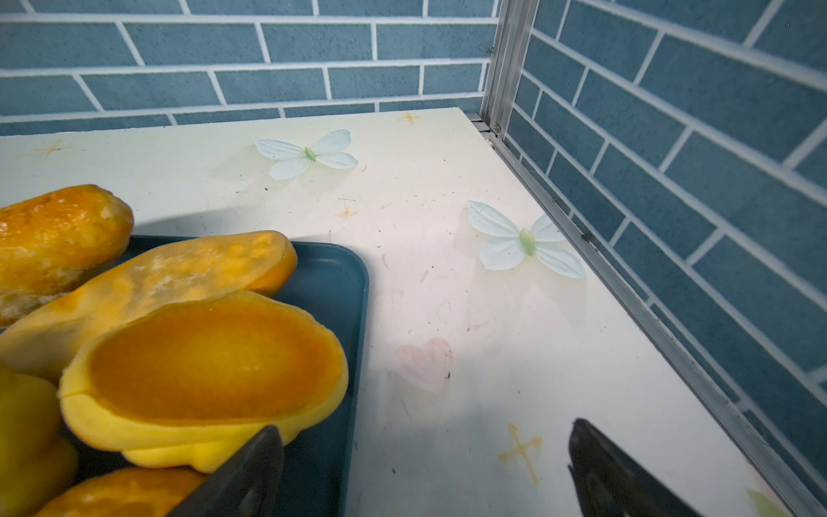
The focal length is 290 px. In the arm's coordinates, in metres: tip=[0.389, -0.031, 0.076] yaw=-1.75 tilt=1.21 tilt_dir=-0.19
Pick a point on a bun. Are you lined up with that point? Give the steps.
Bun: at (210, 363)
Spot straight below the gripper: (412, 477)
Gap right in the image ≈ -0.080 m
Gap up in the image ≈ 0.025 m
Image right, in the arm's axes = (cos(yaw), sin(yaw)) = (cos(-1.75), sin(-1.75)) = (-0.178, -0.984)
Image up, in the arm's axes = (-sin(yaw), cos(yaw)) = (0.984, -0.178)
Move = gap right · image right + gap up · image up = -0.080 · (-0.178, -0.984) + 0.025 · (0.984, -0.178) = (0.039, 0.074) m
Goal = tip + move = (0.389, -0.031) + (0.039, 0.074) = (0.428, 0.043) m
Length of the move = √(0.039² + 0.074²) = 0.084 m
Lined up (within 0.02 m)? 0.084 ≥ 0.02, so no
